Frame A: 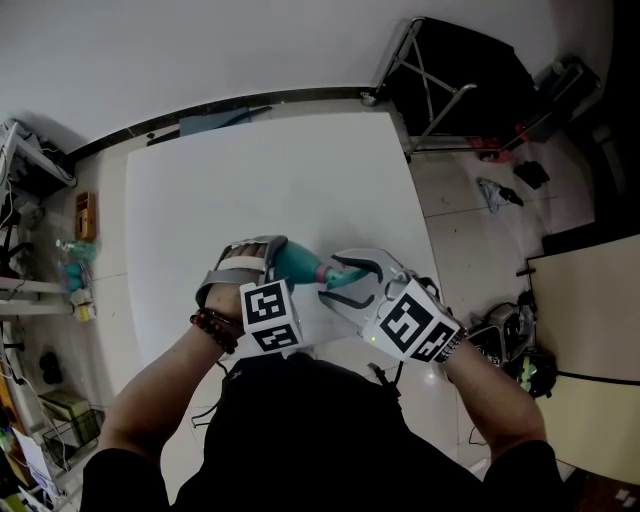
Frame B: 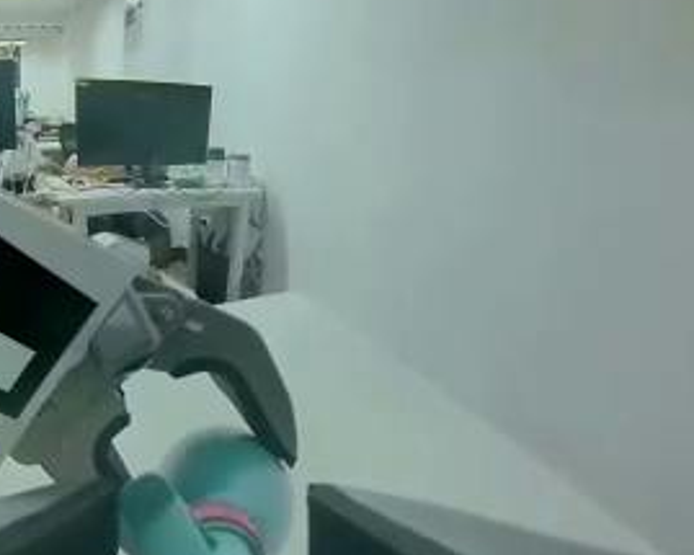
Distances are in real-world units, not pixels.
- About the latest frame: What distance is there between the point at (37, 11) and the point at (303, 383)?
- 5.82 m
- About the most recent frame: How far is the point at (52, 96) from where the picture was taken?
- 3.75 m
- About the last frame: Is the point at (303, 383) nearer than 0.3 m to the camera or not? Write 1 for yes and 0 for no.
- 0
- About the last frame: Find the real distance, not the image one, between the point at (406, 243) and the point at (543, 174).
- 0.50 m
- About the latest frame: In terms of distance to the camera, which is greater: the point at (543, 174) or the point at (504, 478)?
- the point at (543, 174)
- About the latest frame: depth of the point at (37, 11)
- 3.31 m
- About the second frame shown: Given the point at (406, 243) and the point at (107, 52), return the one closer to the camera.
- the point at (406, 243)
